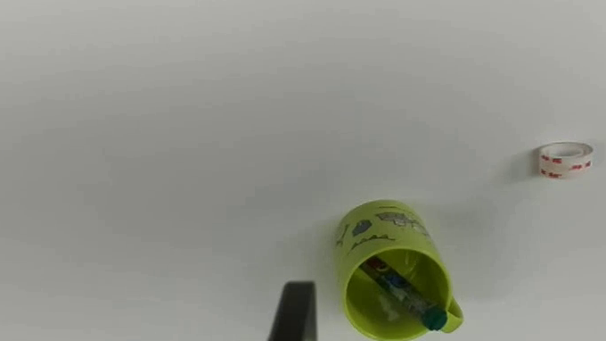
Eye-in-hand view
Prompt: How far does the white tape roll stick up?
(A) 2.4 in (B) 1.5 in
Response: B

